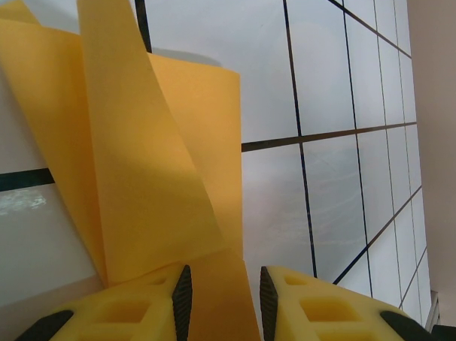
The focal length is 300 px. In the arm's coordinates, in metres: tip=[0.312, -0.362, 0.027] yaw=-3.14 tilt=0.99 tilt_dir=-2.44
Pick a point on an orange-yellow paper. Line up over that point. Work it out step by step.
Orange-yellow paper: at (135, 128)
Where the gripper would land: (208, 275)
Offset right in the image ≈ -0.032 m
Offset up in the image ≈ 0.043 m
Image right, in the arm's axes = (cos(yaw), sin(yaw)) = (cos(-3.14), sin(-3.14)) = (-1.000, -0.002)
Image up, in the arm's axes = (-sin(yaw), cos(yaw)) = (0.002, -1.000)
Move = offset right × image right + offset up × image up = -0.032 × (-1.000, -0.002) + 0.043 × (0.002, -1.000) = (0.032, -0.043) m
Target = tip + move = (0.312, -0.362) + (0.032, -0.043) = (0.344, -0.405) m
Length of the move = √(0.032² + (-0.043)²) = 0.054 m
Lined up before the move (within 0.02 m)? 0.054 ≥ 0.02, so no
